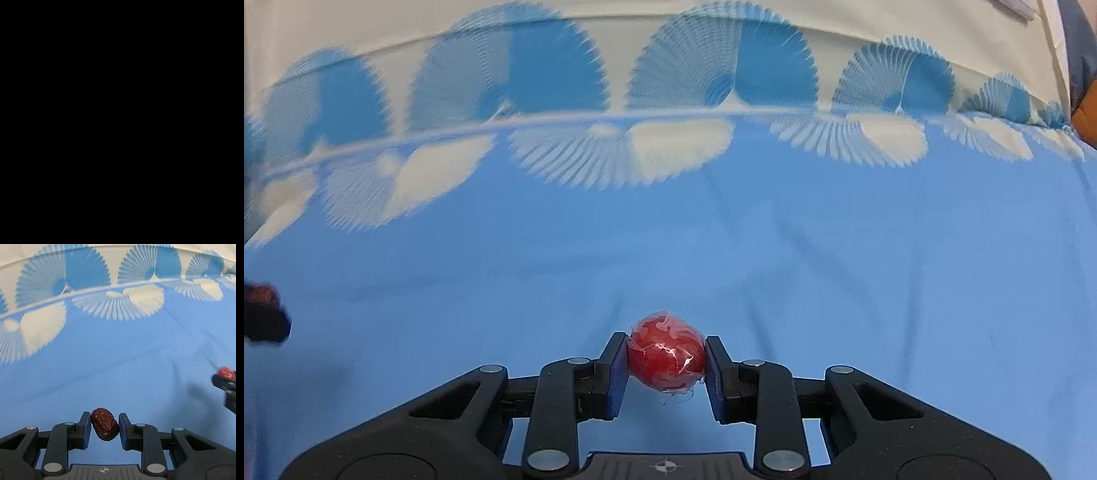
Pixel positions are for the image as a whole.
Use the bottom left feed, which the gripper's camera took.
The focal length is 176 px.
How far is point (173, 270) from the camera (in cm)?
53.0
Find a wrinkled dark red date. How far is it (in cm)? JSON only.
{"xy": [105, 427], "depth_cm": 13.1}
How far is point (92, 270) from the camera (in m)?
0.437
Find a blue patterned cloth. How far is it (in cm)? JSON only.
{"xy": [134, 363], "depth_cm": 34.1}
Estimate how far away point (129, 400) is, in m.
0.297
